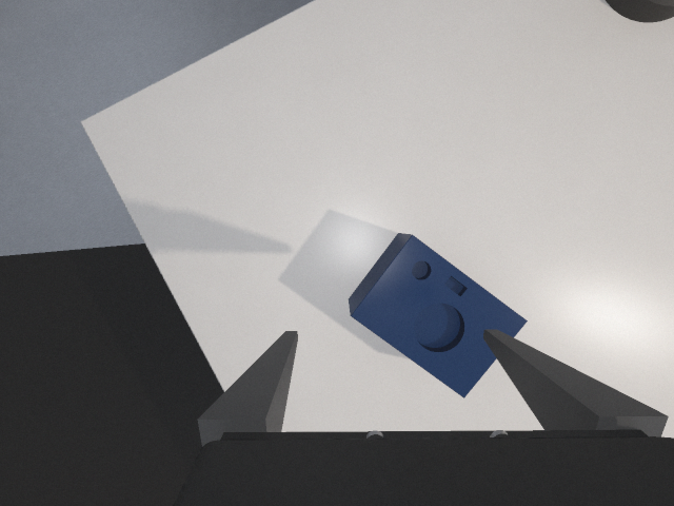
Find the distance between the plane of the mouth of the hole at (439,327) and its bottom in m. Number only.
0.008

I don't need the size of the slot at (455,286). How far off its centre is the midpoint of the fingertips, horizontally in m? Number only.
0.054

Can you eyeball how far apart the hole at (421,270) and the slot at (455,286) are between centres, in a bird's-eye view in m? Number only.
0.026

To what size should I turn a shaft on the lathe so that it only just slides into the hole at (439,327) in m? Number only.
0.035

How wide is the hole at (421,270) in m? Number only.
0.013

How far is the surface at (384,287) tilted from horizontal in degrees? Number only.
0

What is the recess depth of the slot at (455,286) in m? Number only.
0.005

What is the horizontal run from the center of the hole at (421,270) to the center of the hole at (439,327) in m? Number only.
0.042

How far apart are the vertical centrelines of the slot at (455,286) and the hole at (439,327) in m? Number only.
0.031

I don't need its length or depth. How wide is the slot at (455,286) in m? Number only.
0.007

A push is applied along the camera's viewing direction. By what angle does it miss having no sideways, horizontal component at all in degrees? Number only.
5

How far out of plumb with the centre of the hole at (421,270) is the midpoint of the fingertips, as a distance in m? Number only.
0.039

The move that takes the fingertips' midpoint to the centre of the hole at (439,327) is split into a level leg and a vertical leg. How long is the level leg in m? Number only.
0.044

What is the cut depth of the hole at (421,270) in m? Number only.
0.008

